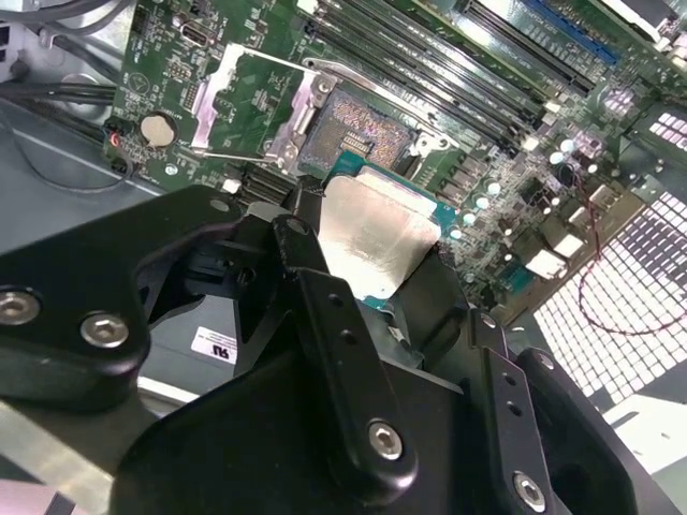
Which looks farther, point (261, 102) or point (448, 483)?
point (261, 102)

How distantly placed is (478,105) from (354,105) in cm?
7.4

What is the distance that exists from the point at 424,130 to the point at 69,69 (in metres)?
0.224

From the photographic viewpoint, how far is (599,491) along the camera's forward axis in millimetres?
83

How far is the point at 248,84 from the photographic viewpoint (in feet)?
0.821

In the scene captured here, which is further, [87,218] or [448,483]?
[87,218]

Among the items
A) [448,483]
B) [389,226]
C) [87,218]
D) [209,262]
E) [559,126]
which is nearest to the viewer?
[448,483]

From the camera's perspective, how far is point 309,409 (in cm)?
6.9

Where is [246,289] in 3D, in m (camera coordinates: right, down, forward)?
(-0.024, 0.008, 0.107)

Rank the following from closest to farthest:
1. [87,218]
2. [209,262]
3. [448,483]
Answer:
[448,483] < [209,262] < [87,218]

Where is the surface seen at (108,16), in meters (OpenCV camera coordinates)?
(-0.124, -0.128, 0.225)

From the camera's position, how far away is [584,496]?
3.36 inches

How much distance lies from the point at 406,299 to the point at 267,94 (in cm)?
16.5

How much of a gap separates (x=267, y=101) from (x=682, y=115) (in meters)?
0.235

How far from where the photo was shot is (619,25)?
0.553ft

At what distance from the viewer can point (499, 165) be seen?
27.6cm

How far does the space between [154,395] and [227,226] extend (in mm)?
118

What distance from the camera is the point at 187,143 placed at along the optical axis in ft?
0.890

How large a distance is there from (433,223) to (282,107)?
0.155 metres

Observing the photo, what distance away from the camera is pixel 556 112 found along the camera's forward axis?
235 mm

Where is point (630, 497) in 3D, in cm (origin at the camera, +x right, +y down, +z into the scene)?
(5.4, 4.5, 7.8)

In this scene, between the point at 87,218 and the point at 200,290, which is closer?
the point at 200,290

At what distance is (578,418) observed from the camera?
9.4 cm
